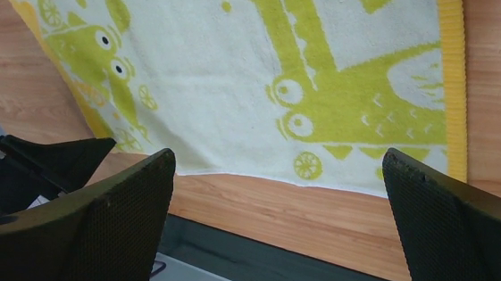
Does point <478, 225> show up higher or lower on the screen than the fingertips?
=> Lower.
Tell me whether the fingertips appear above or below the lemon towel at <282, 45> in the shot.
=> Below.
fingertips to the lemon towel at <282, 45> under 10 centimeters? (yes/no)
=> No.
